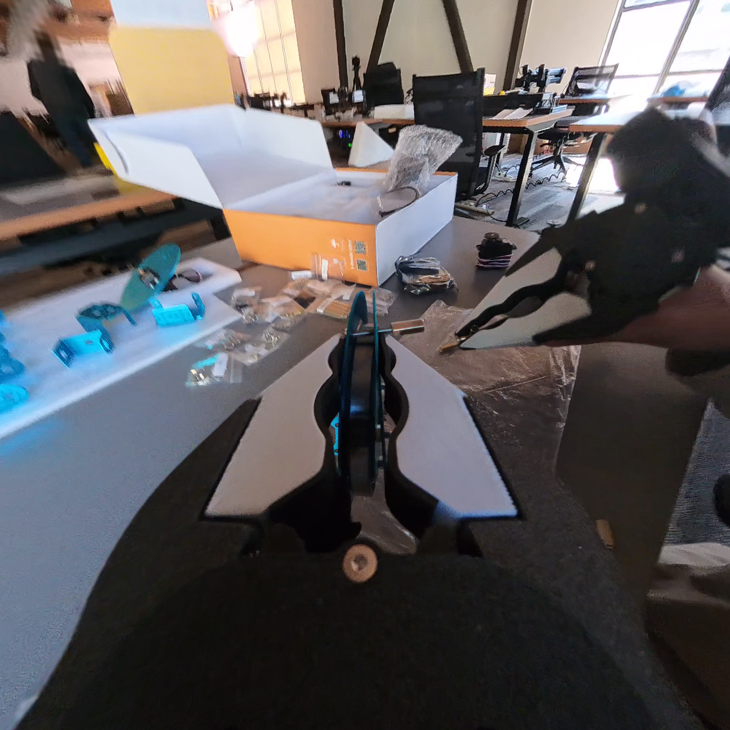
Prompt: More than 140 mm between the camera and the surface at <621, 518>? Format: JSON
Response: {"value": true}

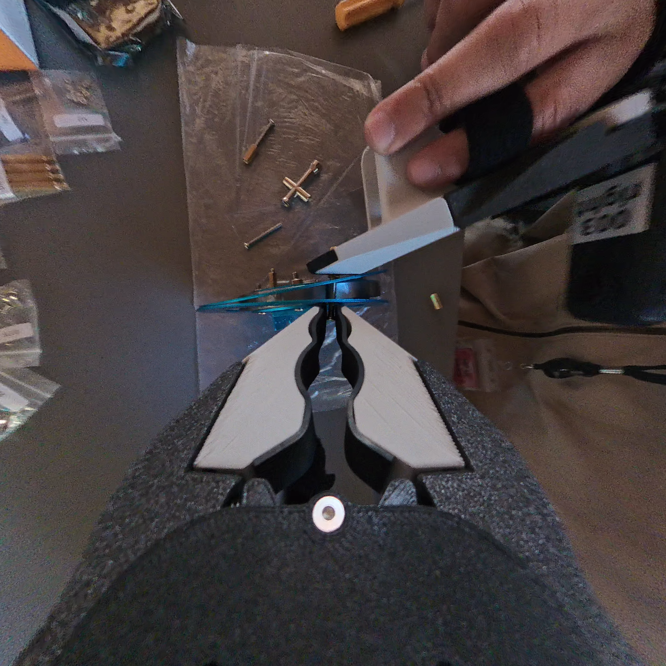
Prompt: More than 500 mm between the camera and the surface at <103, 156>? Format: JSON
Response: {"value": false}

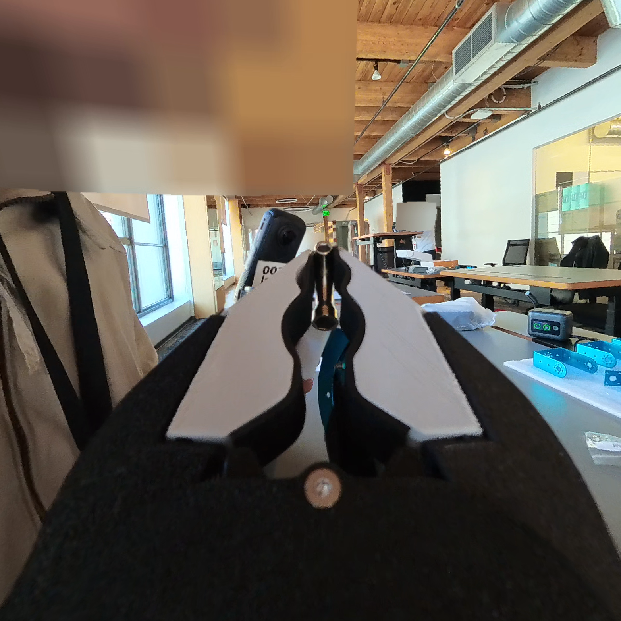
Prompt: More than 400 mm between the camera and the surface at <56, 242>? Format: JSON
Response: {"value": false}

